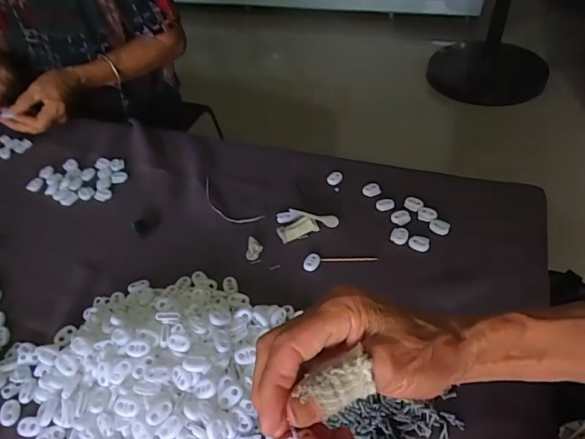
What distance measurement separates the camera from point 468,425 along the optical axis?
369 millimetres

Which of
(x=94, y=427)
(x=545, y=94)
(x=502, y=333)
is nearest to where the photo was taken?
(x=502, y=333)

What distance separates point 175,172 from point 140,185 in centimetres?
4.9

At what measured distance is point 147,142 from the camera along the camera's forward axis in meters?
0.656

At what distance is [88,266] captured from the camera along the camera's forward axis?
1.682 ft

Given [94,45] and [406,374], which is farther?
[94,45]

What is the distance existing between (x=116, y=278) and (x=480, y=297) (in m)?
0.392

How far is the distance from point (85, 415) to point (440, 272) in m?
0.363

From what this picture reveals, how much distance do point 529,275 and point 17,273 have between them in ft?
1.846

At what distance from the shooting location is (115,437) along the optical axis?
14.35 inches

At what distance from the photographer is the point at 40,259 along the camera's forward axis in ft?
1.721

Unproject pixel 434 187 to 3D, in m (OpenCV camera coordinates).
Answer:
(0.177, -0.040, 0.561)

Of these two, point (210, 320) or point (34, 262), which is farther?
point (34, 262)

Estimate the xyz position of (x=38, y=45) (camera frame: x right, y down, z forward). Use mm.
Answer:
(-416, -286, 739)

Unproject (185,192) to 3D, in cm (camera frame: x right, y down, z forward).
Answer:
(-14.0, -3.5, 58.6)

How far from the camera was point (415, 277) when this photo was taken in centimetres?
47.8

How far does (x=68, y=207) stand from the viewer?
589mm

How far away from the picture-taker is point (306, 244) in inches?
20.33

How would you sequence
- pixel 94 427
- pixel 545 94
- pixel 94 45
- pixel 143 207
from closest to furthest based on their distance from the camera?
pixel 94 427, pixel 143 207, pixel 94 45, pixel 545 94

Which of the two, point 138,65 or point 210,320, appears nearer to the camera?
point 210,320

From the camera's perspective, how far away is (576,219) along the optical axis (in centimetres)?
156.2

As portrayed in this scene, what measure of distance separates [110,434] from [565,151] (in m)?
1.667

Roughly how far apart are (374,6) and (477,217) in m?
1.739
